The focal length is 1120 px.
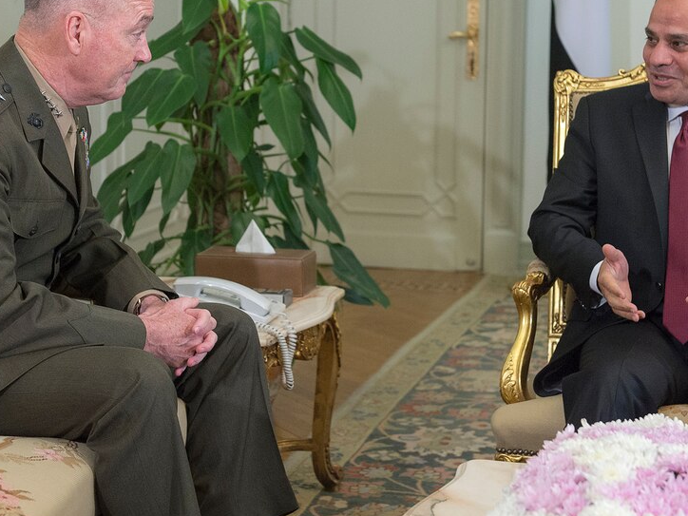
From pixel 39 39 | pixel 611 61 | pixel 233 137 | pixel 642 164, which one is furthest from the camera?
pixel 611 61

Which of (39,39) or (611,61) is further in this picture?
(611,61)

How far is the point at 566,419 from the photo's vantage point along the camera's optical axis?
7.37 feet

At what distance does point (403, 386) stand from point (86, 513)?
7.39 feet

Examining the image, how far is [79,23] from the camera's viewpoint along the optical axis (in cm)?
203

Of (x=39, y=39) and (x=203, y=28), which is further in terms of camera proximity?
(x=203, y=28)

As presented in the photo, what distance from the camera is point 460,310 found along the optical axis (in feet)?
16.7

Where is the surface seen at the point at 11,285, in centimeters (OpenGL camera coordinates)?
(-56, -5, -190)

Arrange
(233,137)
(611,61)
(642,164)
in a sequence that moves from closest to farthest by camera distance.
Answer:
(642,164) → (233,137) → (611,61)

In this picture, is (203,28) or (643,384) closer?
(643,384)

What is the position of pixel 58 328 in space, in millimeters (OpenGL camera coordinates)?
(-496, -122, -1959)

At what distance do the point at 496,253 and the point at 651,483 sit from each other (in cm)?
454

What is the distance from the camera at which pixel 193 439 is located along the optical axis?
2.17 m

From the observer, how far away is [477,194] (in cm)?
587

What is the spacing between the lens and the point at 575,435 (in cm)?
152

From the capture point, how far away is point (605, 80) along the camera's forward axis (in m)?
2.88

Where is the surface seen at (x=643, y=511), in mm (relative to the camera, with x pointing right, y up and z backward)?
(341, -288, -1281)

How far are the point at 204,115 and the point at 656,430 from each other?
233 centimetres

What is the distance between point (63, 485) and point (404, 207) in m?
4.37

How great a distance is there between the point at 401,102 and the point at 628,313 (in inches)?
145

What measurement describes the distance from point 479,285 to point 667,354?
325 cm

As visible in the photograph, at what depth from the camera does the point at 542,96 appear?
5.62 meters

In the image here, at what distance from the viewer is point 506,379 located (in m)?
2.40
